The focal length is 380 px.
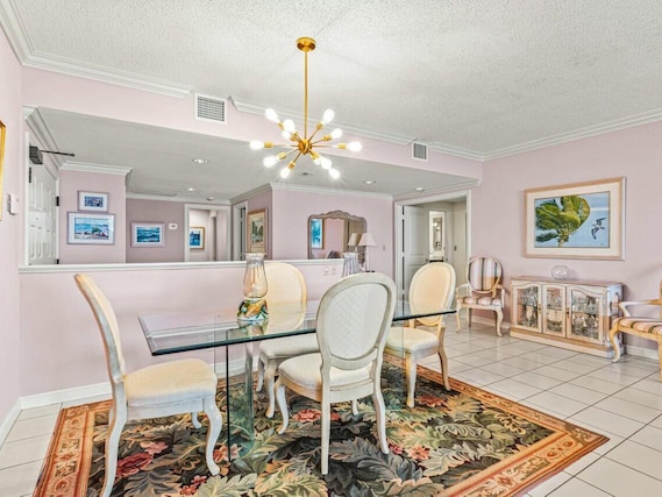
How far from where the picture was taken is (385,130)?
4.10 metres

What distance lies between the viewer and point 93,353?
295 centimetres

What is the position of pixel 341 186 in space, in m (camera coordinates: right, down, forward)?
(0.18, -1.02, 6.34)

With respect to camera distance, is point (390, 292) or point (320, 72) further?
point (320, 72)

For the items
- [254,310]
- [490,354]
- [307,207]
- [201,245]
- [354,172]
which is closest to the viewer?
[254,310]

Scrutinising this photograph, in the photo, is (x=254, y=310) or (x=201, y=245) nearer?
(x=254, y=310)

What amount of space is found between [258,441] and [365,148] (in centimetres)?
301

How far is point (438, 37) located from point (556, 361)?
3.15 metres

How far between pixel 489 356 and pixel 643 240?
1.94 m

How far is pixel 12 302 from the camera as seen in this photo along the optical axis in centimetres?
251

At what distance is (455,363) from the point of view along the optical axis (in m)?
3.66

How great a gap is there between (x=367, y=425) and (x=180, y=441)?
1103mm

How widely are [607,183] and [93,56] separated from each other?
480 cm

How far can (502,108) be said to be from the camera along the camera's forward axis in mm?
3528

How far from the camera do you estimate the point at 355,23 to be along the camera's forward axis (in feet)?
7.27

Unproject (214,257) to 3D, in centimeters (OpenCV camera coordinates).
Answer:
(-276, 22, 918)

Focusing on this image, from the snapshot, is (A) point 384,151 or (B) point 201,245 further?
(B) point 201,245

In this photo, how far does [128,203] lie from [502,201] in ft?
20.8

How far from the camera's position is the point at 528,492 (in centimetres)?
172

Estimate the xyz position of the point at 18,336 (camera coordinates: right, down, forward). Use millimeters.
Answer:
(-2119, 600, 2649)

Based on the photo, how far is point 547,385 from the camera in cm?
304

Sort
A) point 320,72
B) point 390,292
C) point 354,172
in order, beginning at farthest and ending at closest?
point 354,172, point 320,72, point 390,292

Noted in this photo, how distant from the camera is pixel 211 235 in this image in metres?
9.22
